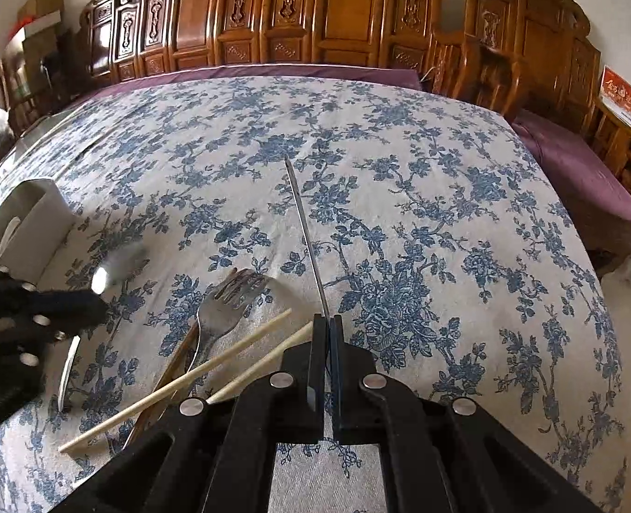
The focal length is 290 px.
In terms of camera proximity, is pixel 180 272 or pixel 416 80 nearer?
pixel 180 272

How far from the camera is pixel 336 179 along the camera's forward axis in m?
0.258

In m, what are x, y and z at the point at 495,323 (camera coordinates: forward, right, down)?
(0.165, 0.123, 0.047)

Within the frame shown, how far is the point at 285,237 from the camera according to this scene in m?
0.212

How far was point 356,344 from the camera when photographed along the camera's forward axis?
0.161 metres

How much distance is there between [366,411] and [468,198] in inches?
9.63

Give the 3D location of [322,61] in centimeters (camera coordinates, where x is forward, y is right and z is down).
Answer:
(94.5, 2.0, -77.4)

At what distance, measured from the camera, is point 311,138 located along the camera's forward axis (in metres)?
0.307

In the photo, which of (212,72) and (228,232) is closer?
(228,232)

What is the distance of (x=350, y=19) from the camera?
0.810m

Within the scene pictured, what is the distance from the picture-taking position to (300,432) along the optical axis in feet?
0.218

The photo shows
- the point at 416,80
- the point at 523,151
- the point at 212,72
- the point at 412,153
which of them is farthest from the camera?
the point at 212,72

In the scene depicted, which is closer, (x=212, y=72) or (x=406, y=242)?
(x=406, y=242)

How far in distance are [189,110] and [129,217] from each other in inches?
9.71

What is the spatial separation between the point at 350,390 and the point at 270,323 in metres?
0.098

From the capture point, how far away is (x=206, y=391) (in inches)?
5.51

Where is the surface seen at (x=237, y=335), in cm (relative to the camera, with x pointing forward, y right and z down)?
(16.3, -4.7, 4.7)

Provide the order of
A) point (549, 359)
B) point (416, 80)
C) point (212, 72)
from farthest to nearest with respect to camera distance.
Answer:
1. point (212, 72)
2. point (416, 80)
3. point (549, 359)

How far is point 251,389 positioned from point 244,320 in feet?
0.323

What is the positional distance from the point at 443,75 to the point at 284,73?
52.4cm

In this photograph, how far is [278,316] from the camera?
0.171m

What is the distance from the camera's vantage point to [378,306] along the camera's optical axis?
0.176 meters

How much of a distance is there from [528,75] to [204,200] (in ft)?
2.231
